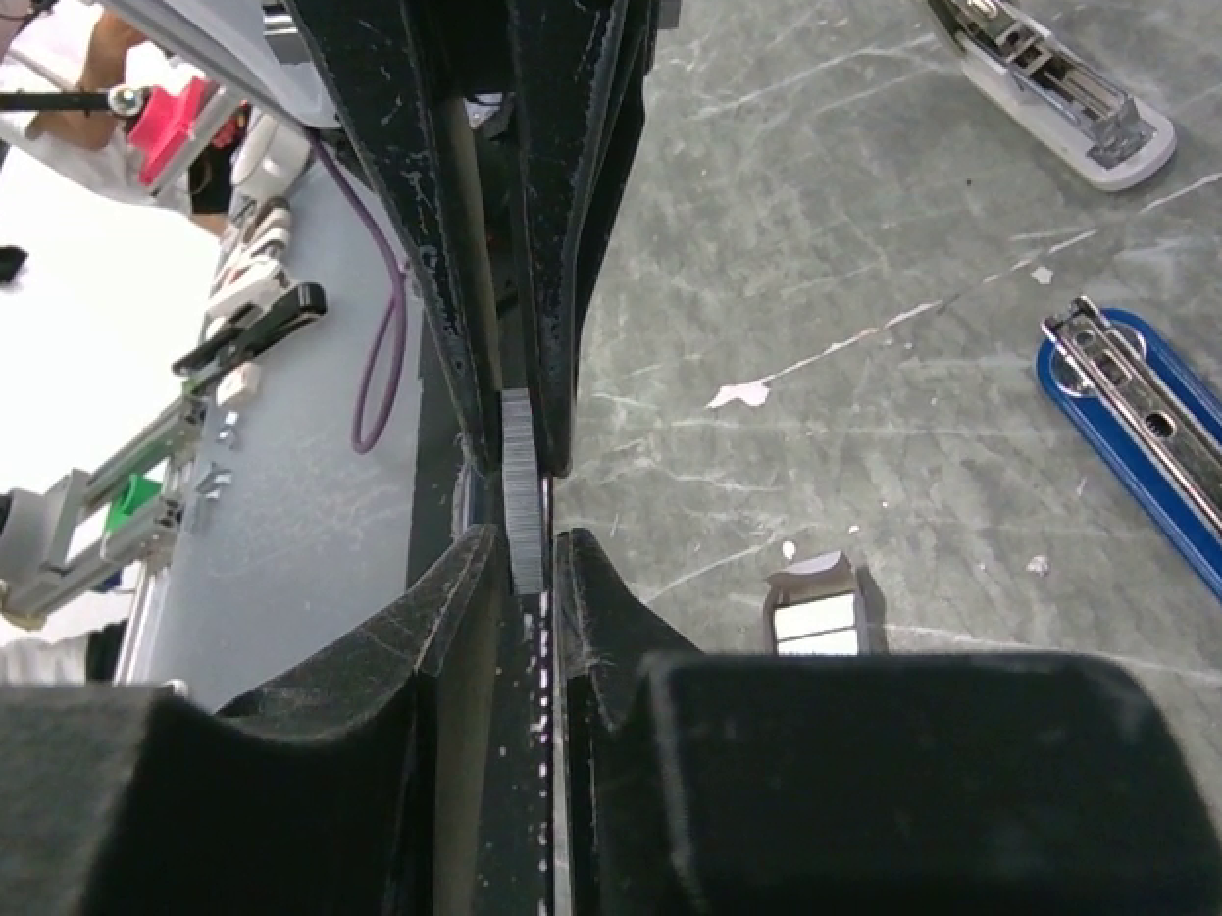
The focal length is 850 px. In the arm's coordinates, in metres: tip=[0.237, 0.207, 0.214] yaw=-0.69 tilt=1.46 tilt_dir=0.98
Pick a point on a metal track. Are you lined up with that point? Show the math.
Metal track: at (1103, 365)
Going straight down, the gripper lands at: (970, 741)
Error right in the picture ≈ 0.078 m
Error up in the picture ≈ 0.098 m
Picture right, in the arm's axes = (cos(yaw), sin(yaw)) = (cos(-0.69), sin(-0.69)) = (0.771, -0.637)
Picture up, in the arm's axes = (-sin(yaw), cos(yaw)) = (0.637, 0.771)
Move = error right * picture right + error up * picture up = 0.078 * (0.771, -0.637) + 0.098 * (0.637, 0.771) = (0.123, 0.026) m
New position = tip + move = (0.237, 0.207) + (0.123, 0.026) = (0.360, 0.233) m
Length of the move = sqrt(0.123^2 + 0.026^2) = 0.126 m
Lined up (within 0.02 m)? 0.126 >= 0.02, so no
